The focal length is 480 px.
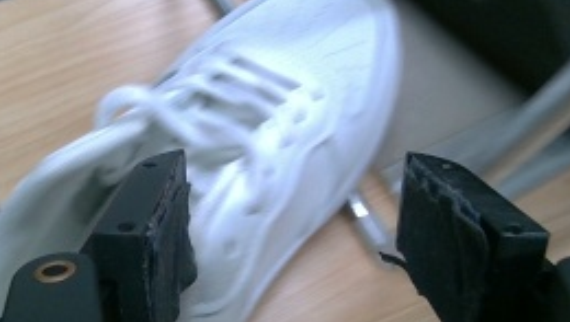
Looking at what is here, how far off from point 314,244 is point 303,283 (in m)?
0.020

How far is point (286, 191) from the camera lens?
19.4 centimetres

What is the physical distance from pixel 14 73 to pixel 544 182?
29.8 cm

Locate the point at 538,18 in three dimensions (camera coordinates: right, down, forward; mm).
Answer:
(134, -76, 267)

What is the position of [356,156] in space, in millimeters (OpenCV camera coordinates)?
(32, -2, 223)

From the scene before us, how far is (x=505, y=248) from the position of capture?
7.6 cm

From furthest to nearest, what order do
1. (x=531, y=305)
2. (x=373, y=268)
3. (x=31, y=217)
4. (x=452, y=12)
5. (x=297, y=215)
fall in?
(x=452, y=12) → (x=373, y=268) → (x=297, y=215) → (x=31, y=217) → (x=531, y=305)

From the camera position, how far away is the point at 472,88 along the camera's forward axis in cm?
28.9

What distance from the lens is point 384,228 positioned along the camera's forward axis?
0.765 ft

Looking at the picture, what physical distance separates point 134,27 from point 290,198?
154 mm

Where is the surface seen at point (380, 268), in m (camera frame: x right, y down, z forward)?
(0.046, 0.052, 0.232)

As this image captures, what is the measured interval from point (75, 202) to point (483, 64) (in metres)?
0.245

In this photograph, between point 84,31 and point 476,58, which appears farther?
point 476,58

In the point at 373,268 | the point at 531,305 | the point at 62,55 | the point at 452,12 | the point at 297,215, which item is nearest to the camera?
the point at 531,305

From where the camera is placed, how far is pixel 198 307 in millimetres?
178

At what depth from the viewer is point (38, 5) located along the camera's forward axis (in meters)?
0.278

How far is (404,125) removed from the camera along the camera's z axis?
268mm

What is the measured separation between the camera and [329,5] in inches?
9.35

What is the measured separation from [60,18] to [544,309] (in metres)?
0.285

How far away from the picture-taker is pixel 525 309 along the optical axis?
79 mm

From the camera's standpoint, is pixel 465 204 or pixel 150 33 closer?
pixel 465 204

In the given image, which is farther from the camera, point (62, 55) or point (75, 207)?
point (62, 55)

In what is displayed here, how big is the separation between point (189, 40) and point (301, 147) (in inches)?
4.75
